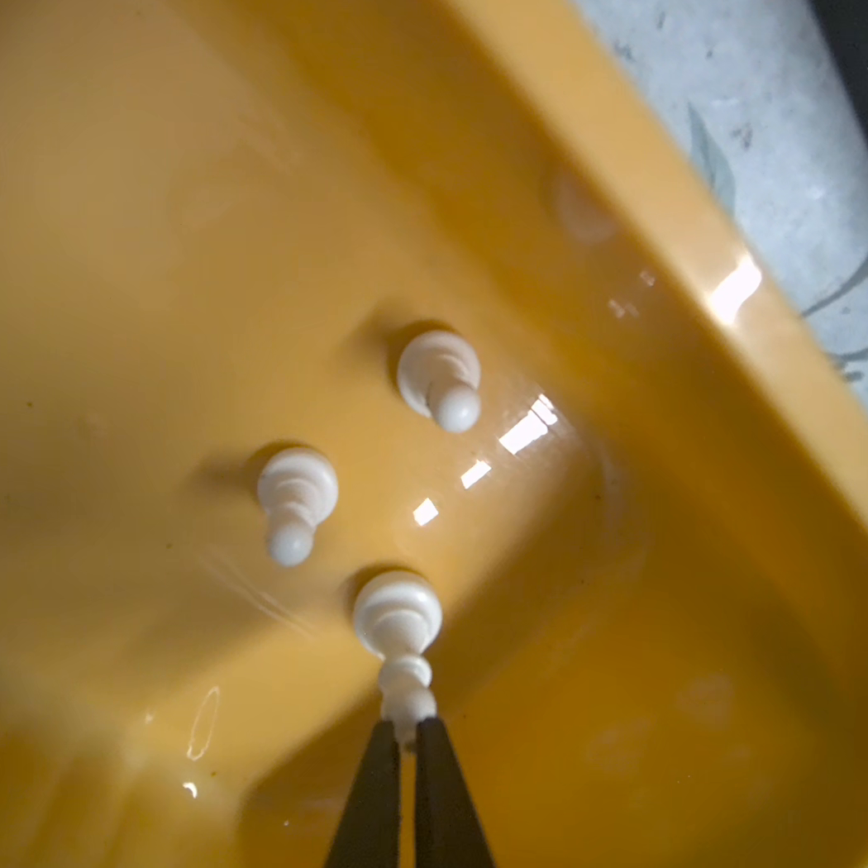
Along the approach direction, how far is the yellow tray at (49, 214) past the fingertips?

Roughly 1.5 inches.

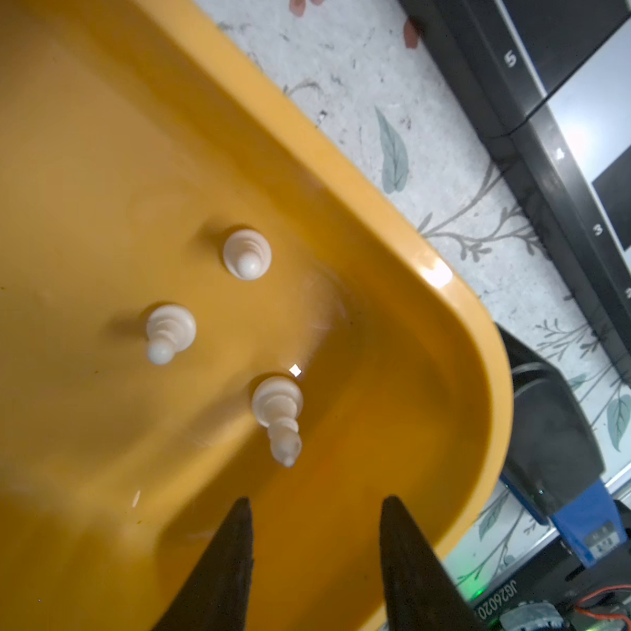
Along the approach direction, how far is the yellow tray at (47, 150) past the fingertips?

Roughly 2.0 inches.

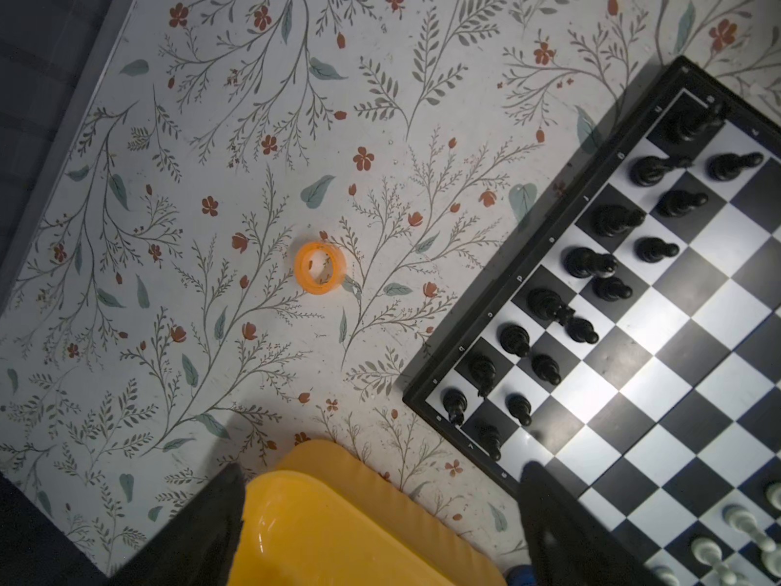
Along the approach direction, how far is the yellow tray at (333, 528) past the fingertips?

Roughly 4.6 inches.

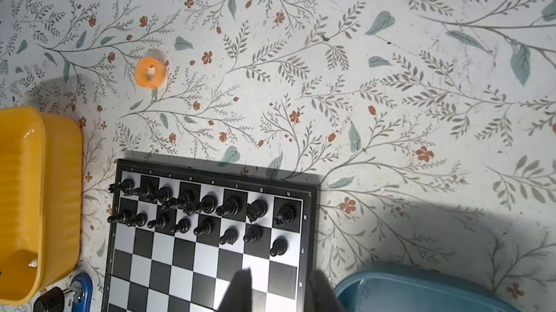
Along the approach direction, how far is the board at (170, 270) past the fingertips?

Roughly 7.7 inches.

